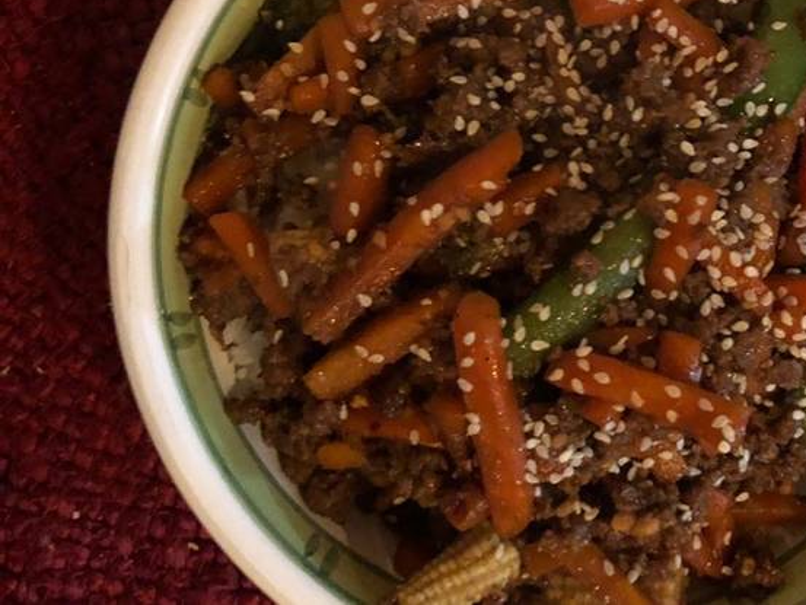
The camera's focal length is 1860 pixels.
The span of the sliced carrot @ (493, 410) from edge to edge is 1 cm.
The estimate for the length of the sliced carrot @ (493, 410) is 5 cm.
